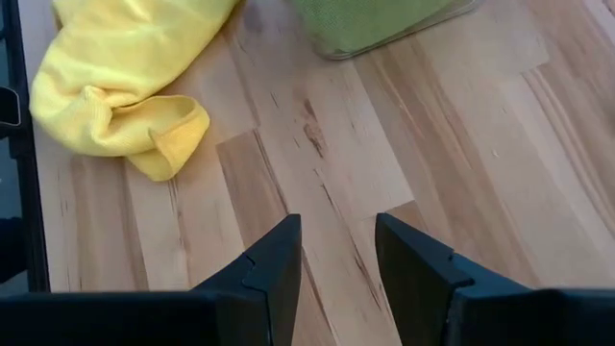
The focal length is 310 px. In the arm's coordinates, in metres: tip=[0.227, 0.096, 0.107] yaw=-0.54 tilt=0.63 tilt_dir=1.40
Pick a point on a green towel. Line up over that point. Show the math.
Green towel: at (349, 24)
Going straight down, the gripper lands at: (371, 236)
Offset right in the picture ≈ -0.006 m
Offset up in the picture ≈ 0.140 m
Picture right, in the arm's axes = (cos(yaw), sin(yaw)) = (cos(-0.54), sin(-0.54)) = (0.858, -0.514)
Picture up, in the arm's axes = (-sin(yaw), cos(yaw)) = (0.514, 0.858)
Move = offset right · picture right + offset up · picture up = -0.006 · (0.858, -0.514) + 0.140 · (0.514, 0.858) = (0.067, 0.123) m
New position = tip + move = (0.227, 0.096) + (0.067, 0.123) = (0.294, 0.219) m
Distance to move = √(0.067² + 0.123²) = 0.140 m
Already lined up (within 0.02 m)? 0.140 ≥ 0.02, so no
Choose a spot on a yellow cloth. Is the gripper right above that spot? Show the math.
Yellow cloth: at (129, 42)
Going straight down, the gripper lands at: (371, 236)
Offset right in the picture ≈ -0.201 m
Offset up in the picture ≈ 0.166 m
Picture right, in the arm's axes = (cos(yaw), sin(yaw)) = (cos(-0.54), sin(-0.54)) = (0.858, -0.514)
Picture up, in the arm's axes = (-sin(yaw), cos(yaw)) = (0.514, 0.858)
Move = offset right · picture right + offset up · picture up = -0.201 · (0.858, -0.514) + 0.166 · (0.514, 0.858) = (-0.087, 0.246) m
New position = tip + move = (0.227, 0.096) + (-0.087, 0.246) = (0.140, 0.342) m
Distance to move = √((-0.087)² + 0.246²) = 0.261 m
Lined up (within 0.02 m)? 0.261 ≥ 0.02, so no
